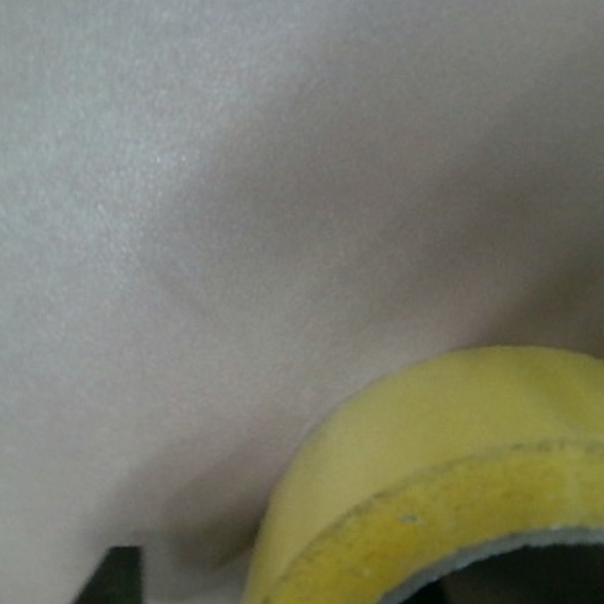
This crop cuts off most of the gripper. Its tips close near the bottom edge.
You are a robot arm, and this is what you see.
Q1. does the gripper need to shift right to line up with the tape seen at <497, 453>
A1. Yes

